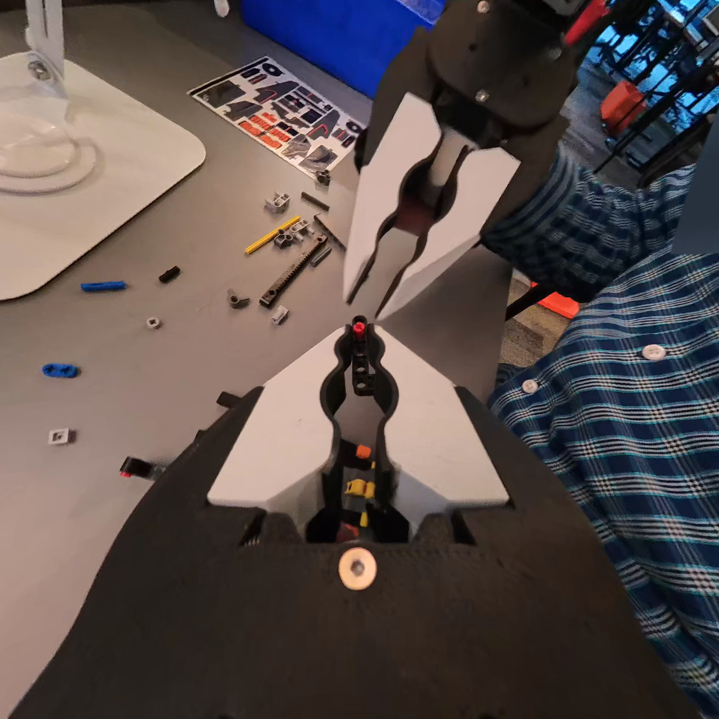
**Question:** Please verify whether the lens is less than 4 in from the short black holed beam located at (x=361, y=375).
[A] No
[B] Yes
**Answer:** [A] No

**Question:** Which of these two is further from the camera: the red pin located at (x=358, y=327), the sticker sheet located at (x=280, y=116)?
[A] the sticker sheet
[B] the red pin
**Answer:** [A] the sticker sheet

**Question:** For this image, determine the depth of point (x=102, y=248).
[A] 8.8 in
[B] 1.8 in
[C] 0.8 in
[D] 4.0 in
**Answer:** [A] 8.8 in

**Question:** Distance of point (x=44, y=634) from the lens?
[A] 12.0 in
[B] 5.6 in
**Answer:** [B] 5.6 in

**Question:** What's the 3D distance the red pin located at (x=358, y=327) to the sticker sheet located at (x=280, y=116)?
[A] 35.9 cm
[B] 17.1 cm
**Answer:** [A] 35.9 cm

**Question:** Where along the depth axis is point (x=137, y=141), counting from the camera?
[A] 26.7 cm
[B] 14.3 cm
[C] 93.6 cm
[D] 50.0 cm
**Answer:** [A] 26.7 cm

